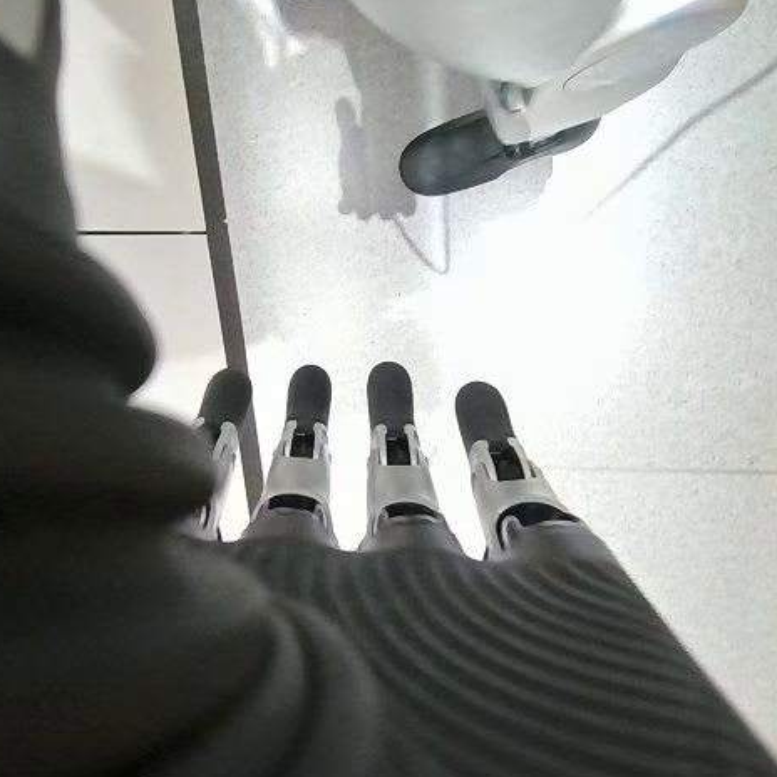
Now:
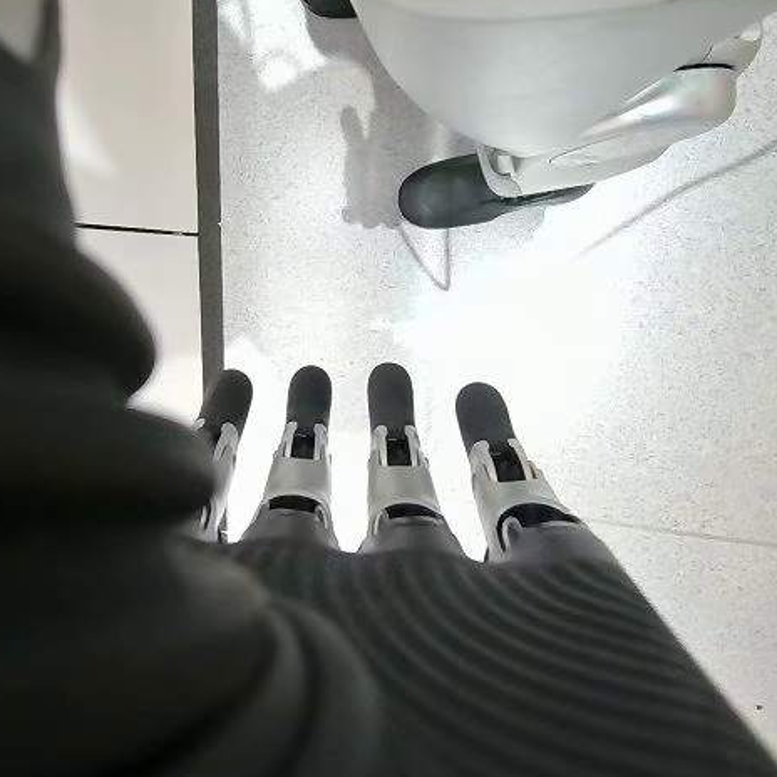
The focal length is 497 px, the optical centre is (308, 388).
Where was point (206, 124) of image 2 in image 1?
[201, 123]
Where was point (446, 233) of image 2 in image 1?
[451, 199]
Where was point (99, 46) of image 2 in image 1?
[89, 58]
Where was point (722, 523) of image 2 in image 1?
[772, 456]
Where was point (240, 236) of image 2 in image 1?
[247, 230]
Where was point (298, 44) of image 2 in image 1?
[281, 30]
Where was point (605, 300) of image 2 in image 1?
[623, 244]
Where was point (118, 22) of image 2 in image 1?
[104, 33]
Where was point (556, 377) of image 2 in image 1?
[582, 329]
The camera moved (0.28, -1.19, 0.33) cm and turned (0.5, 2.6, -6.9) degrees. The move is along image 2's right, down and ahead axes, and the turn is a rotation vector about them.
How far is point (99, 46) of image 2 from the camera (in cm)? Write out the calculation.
Match in image 1: (89, 58)
Lens distortion: small
With the camera's turn undone = (89, 58) rotated by (-0.5, -2.6, 6.9) degrees = (105, 32)
Parallax in y = 32 - 46 = -14 px
Pixels from centre = 32 - 388 = -356 px
Depth = (focal length × move down - pixels from centre × move ahead) / parallax = (497 × (-1.19) - (-356) × 0.33) / (-14) = (-591.43 - (-117.48)) / (-14) = -473.95 / (-14) = 33.9 cm
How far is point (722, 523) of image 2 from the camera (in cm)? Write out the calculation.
Match in image 1: (772, 456)
Lens distortion: small
With the camera's turn undone = (772, 456) rotated by (-0.5, -2.6, 6.9) degrees = (721, 510)
Parallax in y = 510 - 523 = -13 px
Pixels from centre = 510 - 388 = 122 px
Depth = (focal length × move down - pixels from centre × move ahead) / parallax = (497 × (-1.19) - 122 × 0.33) / (-13) = (-591.43 - 40.26) / (-13) = -631.69 / (-13) = 48.6 cm
